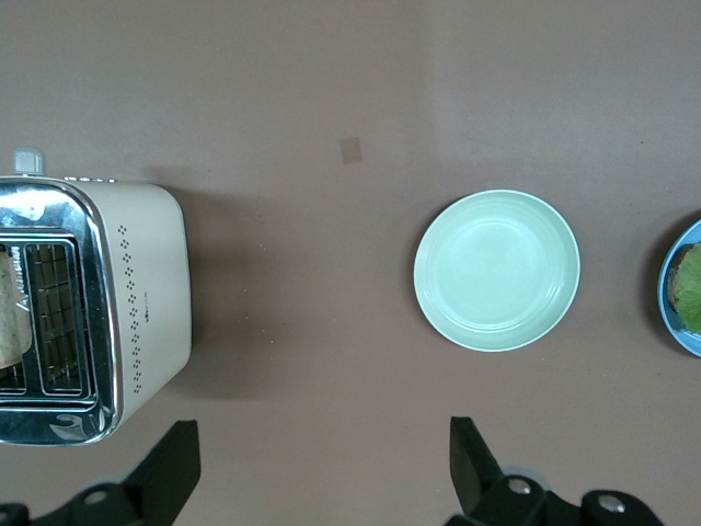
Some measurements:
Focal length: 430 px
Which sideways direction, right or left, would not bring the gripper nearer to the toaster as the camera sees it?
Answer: right
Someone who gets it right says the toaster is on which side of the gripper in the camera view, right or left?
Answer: left
